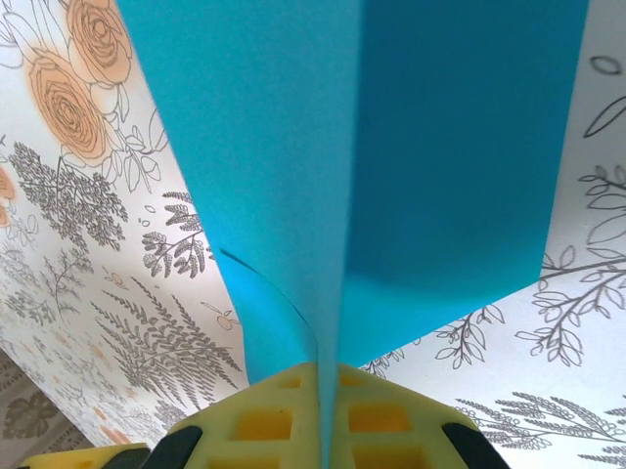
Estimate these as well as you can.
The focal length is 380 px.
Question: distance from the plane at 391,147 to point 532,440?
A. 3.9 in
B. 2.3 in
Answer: A

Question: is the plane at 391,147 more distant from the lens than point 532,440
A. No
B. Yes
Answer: A

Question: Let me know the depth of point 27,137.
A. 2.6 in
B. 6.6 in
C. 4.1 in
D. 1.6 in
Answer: B

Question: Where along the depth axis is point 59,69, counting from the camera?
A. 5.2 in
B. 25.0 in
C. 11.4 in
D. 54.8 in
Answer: A

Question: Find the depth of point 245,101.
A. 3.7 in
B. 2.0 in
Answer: A

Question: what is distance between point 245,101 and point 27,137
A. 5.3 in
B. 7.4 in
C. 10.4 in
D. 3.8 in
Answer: A

